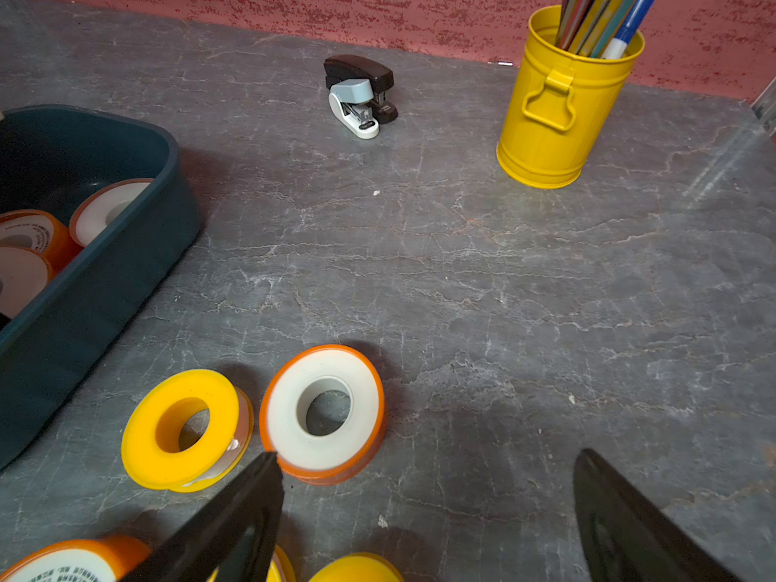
Question: For a narrow frame that holds only half the photo, left or right, which half should go in so the orange-rimmed roll at [36, 237] is included? Answer in JSON.
Answer: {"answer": "left"}

Question: For a loop over y counting up from 0 in top-left-origin pixel coordinates, which is reached first, the orange-sided plastic tape roll at [327, 459] or the orange-rimmed roll at [36, 237]? Answer in JSON.
Answer: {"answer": "the orange-rimmed roll"}

Question: For someone opposite the camera, to bring the orange-sided plastic tape roll at [327, 459] closer to the yellow roll at [158, 465], should I say move it to your right or left? Answer in JSON.
Answer: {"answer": "right"}

Question: Passing an item from the spot of the orange-sided plastic tape roll at [327, 459] to the spot of the yellow roll at [158, 465], which image direction does it move: left or right? Answer in JSON.
Answer: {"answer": "left"}

Question: Someone who gets it right says the orange-rimmed roll at [36, 237] is on which side of the gripper in the camera view, left or right? Answer in JSON.
Answer: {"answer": "left"}

Question: Reading the picture as a north-up map, is the orange-rimmed roll at [36, 237] further south than the orange-sided plastic tape roll at [327, 459]? Answer in JSON.
Answer: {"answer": "no"}

